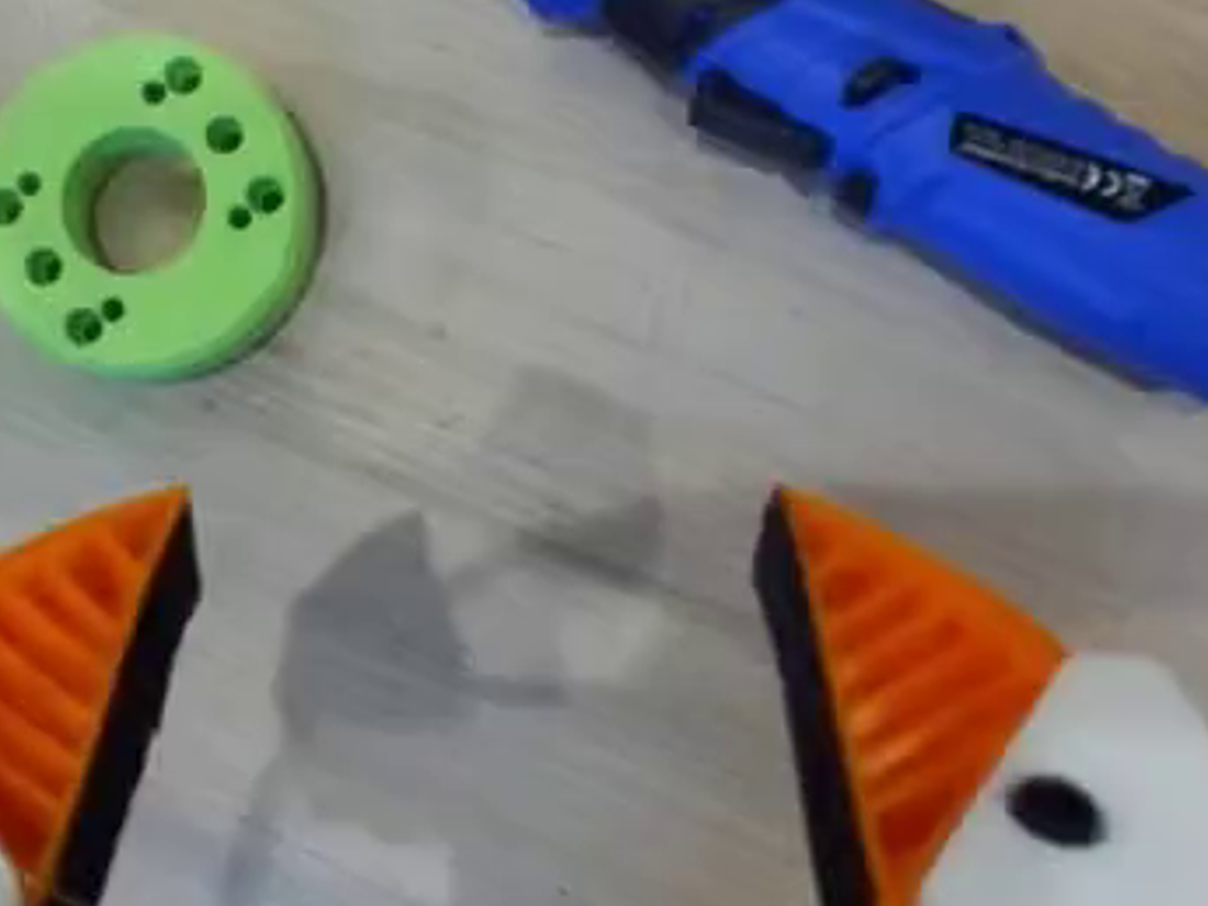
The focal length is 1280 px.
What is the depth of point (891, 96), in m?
0.277
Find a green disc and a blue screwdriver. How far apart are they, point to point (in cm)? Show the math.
Green disc: pixel (148, 99), depth: about 33.3 cm
Blue screwdriver: pixel (863, 89), depth: about 27.9 cm
Gap across the image: about 16.8 cm
Depth gap = 33.3 - 27.9 = 5.4 cm
Distance = sqrt(gap across the image^2 + depth gap^2) = sqrt(16.8^2 + 5.4^2) = 17.6 cm
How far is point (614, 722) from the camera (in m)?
0.327
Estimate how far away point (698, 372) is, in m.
0.330
